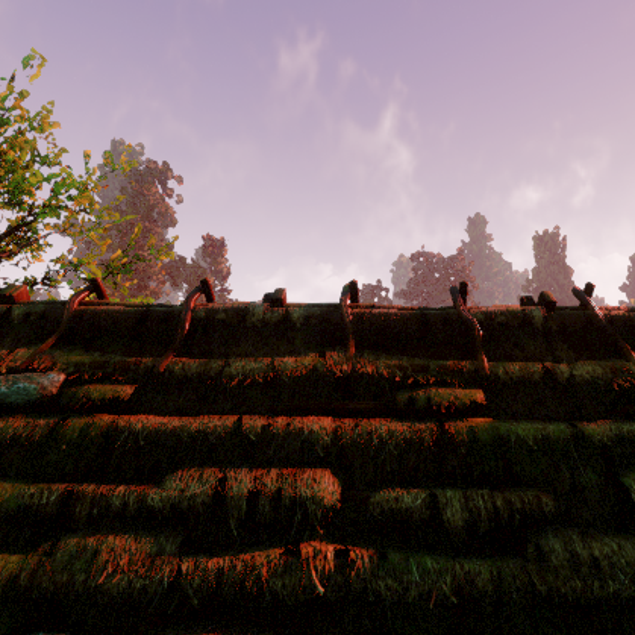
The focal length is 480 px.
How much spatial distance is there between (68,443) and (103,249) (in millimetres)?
7486

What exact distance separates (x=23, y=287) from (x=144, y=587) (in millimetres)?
5769

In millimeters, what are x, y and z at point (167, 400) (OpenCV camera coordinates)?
(-1715, 983, 6024)

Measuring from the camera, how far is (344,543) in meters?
4.15

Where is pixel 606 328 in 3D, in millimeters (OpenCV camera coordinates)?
(4082, 159, 6339)

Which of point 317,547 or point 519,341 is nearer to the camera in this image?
point 317,547

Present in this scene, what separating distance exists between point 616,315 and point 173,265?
72.0 meters

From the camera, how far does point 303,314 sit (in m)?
7.07

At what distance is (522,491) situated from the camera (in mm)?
4270

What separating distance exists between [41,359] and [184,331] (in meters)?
1.69

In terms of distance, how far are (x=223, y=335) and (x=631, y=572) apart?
541cm

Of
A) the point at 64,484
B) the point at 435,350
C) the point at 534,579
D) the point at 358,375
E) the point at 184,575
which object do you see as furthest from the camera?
the point at 435,350

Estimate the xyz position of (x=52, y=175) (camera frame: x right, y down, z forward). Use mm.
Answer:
(-6329, -3468, 12730)

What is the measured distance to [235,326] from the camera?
7.21m

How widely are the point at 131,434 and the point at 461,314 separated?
439 centimetres

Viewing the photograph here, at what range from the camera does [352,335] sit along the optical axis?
6.62 meters

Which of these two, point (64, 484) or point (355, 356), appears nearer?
point (64, 484)

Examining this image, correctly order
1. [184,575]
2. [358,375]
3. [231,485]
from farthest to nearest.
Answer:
1. [358,375]
2. [231,485]
3. [184,575]

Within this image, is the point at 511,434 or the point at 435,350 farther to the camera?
the point at 435,350

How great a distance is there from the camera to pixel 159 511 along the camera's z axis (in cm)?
456

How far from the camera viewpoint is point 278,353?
660 cm

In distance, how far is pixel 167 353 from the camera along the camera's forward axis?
21.3ft

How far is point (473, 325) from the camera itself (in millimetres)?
6408
